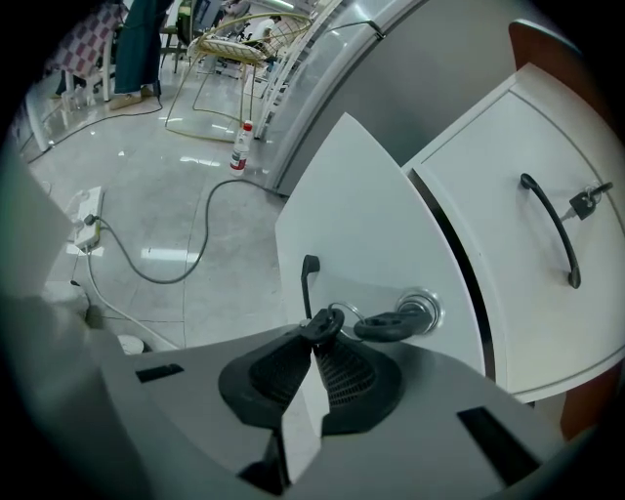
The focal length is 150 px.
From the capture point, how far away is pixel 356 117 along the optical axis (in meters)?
0.37

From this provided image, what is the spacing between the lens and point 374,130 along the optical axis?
419 millimetres

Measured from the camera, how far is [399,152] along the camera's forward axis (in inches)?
20.63

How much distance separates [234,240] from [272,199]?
0.882 feet

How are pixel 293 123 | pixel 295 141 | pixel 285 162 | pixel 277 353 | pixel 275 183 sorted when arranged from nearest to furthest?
pixel 277 353 → pixel 293 123 → pixel 295 141 → pixel 285 162 → pixel 275 183

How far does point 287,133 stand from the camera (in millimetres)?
392

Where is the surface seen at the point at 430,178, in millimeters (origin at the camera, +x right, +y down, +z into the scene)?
(143, -90, 147)

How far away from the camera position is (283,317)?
42.8cm

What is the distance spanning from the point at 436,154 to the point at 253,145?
926 millimetres

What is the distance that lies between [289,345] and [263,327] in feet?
1.21

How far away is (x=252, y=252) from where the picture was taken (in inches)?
18.50

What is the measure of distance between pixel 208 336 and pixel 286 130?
653 mm

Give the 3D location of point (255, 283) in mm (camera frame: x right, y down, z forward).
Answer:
(-187, 105, 429)

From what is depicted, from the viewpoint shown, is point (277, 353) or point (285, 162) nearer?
point (277, 353)

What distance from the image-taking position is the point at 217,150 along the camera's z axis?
0.57 metres

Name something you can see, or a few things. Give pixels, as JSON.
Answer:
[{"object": "small black key", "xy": [322, 320]}]

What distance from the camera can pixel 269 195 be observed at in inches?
24.46

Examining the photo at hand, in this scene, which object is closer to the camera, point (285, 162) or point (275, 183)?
point (285, 162)
